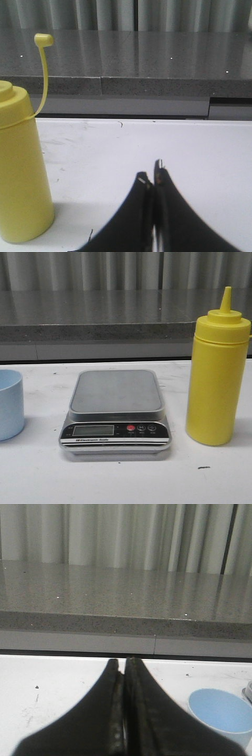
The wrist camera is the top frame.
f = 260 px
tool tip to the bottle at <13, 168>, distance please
About 18.4 cm

